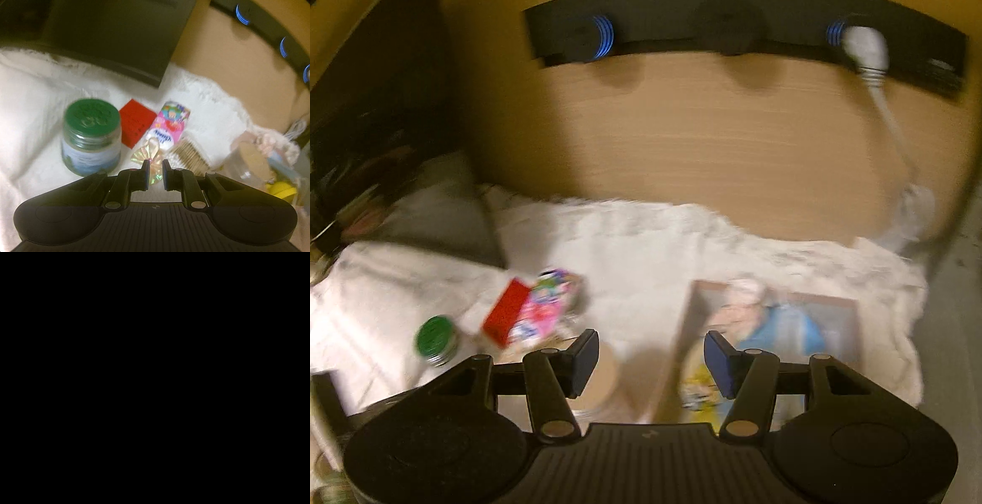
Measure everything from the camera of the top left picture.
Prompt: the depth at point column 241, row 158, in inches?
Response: 6.2in

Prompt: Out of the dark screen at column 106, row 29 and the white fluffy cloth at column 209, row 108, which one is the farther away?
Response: The white fluffy cloth

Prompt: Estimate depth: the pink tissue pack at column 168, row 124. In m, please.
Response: 0.261m

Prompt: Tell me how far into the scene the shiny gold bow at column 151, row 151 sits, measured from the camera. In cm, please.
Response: 23.6cm

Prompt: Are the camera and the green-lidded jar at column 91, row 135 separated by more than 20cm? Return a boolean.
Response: False

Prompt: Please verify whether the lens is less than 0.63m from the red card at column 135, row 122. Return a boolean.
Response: True

